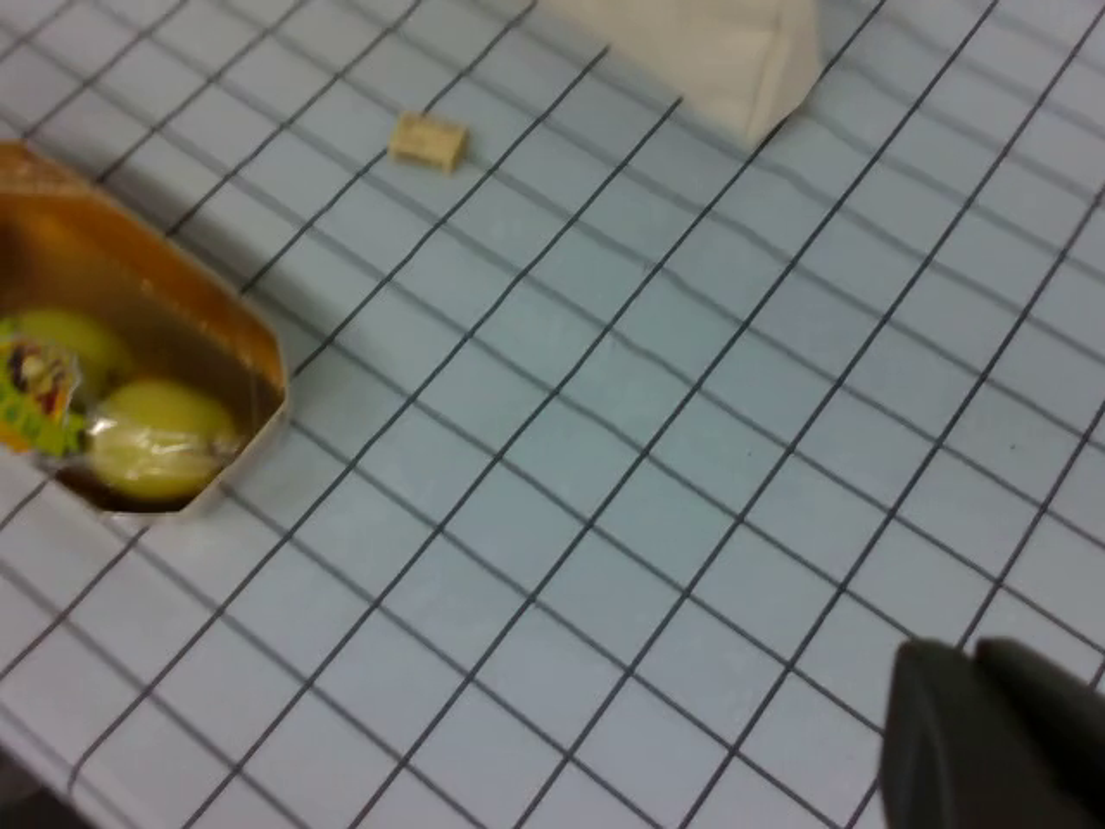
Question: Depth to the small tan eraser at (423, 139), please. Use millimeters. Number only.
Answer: 505

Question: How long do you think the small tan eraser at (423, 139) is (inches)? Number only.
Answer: 1.4

